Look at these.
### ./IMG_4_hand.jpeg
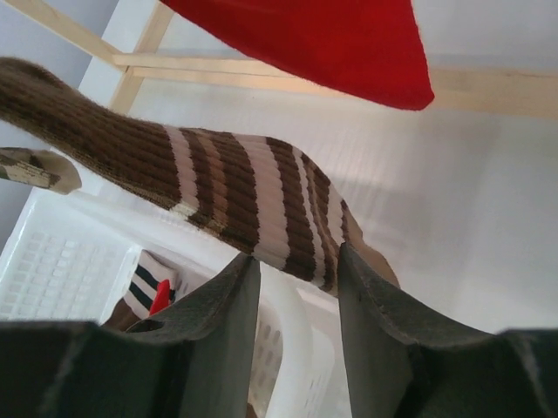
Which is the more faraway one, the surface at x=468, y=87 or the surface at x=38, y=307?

That would be the surface at x=38, y=307.

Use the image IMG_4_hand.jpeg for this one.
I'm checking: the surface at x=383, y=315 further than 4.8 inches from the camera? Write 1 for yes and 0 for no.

0

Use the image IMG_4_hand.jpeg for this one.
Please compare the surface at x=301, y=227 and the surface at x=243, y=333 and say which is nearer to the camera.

The surface at x=243, y=333, I think.

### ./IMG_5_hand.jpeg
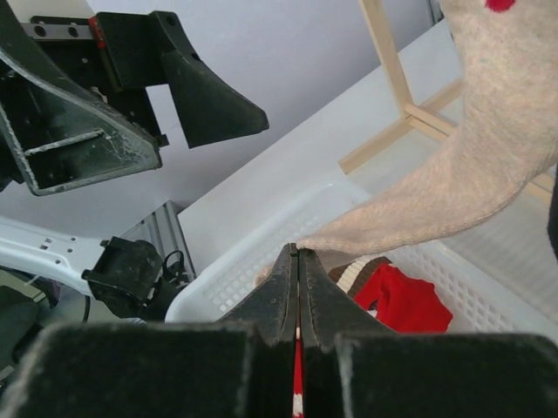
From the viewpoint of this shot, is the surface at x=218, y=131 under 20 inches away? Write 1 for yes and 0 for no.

1

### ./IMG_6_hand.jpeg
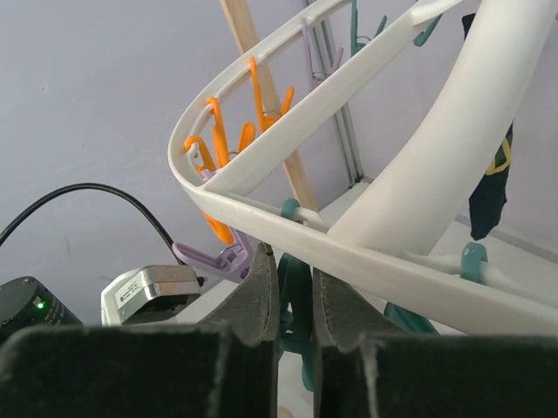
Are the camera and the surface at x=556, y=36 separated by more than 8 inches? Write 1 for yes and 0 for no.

1

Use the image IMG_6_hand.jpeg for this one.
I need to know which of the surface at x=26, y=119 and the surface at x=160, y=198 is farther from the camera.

The surface at x=160, y=198 is the farther one.

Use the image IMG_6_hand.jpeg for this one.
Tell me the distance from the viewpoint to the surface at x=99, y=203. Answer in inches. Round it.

Depth: 27 inches.

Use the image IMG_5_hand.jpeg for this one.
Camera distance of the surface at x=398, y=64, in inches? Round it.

Approximately 21 inches.

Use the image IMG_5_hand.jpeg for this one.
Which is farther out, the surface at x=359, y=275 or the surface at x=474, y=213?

The surface at x=359, y=275 is deeper.

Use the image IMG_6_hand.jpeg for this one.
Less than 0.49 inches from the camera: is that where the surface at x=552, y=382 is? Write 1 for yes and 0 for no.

0

